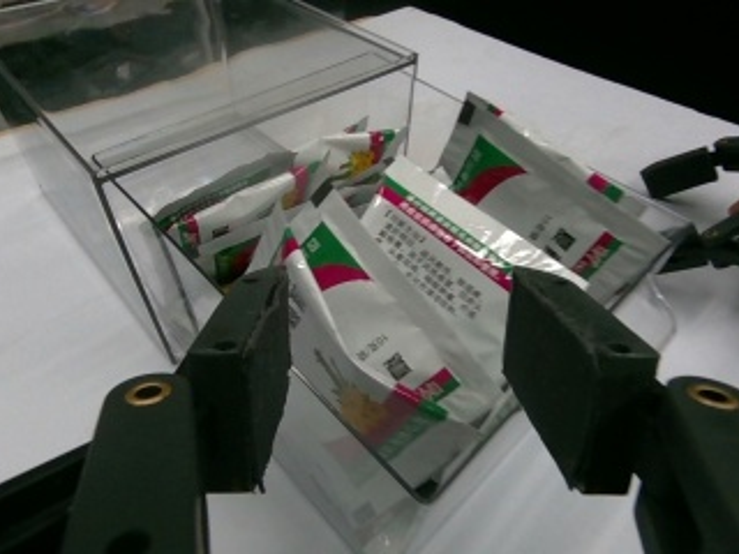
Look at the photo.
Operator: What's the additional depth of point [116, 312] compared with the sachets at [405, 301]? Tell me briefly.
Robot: 11.0 centimetres behind.
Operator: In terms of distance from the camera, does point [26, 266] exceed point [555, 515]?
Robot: Yes.
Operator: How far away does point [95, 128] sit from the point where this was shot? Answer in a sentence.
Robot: That's 32.0 centimetres.
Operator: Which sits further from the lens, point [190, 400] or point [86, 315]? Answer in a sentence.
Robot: Point [86, 315] lies farther out.
